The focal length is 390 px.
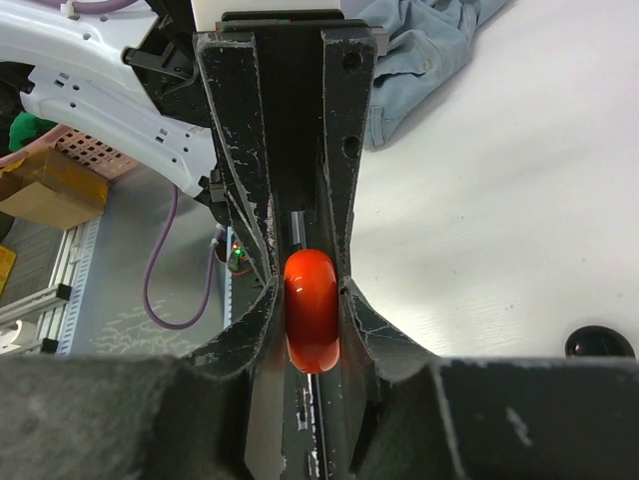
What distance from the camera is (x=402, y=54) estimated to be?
559 mm

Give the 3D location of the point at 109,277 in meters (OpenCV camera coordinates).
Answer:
(-0.388, 0.067, 0.716)

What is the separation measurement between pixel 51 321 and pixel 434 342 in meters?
0.710

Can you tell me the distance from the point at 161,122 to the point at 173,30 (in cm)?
21.5

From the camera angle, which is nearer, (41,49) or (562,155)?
(41,49)

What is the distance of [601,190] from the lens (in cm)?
39.8

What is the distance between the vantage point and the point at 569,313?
0.364 meters

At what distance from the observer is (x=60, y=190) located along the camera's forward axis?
73.9cm

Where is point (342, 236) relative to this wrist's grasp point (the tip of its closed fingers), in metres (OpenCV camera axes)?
(0.012, -0.019, 0.015)

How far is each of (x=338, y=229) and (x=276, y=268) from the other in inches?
1.21

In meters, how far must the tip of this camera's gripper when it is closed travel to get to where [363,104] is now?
0.075

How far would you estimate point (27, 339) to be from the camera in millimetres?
702

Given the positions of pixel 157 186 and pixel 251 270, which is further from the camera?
pixel 157 186

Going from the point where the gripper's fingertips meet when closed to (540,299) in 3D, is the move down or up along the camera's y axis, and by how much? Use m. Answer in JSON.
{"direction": "down", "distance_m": 0.040}

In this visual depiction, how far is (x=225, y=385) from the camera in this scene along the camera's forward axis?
0.052 m

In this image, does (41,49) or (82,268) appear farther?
(82,268)

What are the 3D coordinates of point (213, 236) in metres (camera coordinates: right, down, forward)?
(-0.173, -0.008, 0.636)

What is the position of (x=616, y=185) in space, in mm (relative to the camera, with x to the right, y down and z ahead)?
(303, -57, 393)

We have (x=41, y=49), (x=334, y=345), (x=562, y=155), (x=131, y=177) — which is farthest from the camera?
(x=131, y=177)

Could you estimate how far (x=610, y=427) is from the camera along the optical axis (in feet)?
0.100

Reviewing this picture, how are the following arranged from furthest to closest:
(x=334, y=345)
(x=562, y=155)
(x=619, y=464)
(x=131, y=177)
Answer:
(x=131, y=177), (x=562, y=155), (x=334, y=345), (x=619, y=464)

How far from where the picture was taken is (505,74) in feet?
1.684

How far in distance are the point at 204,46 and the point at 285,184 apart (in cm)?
7.8

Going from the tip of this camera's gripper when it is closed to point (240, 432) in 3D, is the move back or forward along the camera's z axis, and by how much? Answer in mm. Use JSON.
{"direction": "back", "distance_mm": 88}

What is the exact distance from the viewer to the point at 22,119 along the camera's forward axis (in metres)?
0.751

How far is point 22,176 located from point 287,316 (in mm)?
868

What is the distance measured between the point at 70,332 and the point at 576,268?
0.779m
